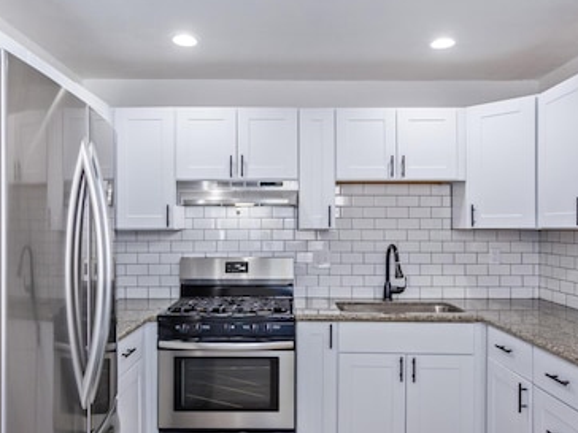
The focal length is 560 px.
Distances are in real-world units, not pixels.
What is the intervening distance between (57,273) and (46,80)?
0.50m

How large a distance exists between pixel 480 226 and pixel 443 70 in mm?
1055

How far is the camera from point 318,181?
144 inches

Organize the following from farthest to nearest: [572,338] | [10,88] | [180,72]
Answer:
1. [180,72]
2. [572,338]
3. [10,88]

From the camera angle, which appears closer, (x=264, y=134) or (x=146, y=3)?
(x=146, y=3)

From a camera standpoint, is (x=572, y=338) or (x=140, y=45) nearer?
(x=572, y=338)

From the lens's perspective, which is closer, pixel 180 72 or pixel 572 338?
pixel 572 338

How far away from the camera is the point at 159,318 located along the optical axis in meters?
3.23

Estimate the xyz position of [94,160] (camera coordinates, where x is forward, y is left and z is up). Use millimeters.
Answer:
(1726, 607, 173)

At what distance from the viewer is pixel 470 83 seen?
158 inches

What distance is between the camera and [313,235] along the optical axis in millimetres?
3917

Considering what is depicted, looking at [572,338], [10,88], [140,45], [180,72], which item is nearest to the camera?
[10,88]

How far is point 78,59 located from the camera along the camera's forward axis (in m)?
3.47

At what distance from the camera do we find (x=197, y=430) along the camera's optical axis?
126 inches

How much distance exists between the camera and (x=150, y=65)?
3.57 meters

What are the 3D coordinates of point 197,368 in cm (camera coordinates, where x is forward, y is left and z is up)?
(322, 53, -88)

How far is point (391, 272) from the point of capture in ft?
12.8

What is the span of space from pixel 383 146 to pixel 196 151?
4.02 feet

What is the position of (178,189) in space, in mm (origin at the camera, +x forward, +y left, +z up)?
(3688, 735, 179)

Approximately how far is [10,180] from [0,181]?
0.08 ft

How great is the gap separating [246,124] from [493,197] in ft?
5.37

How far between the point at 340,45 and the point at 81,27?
4.58ft

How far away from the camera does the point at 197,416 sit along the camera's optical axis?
320 centimetres
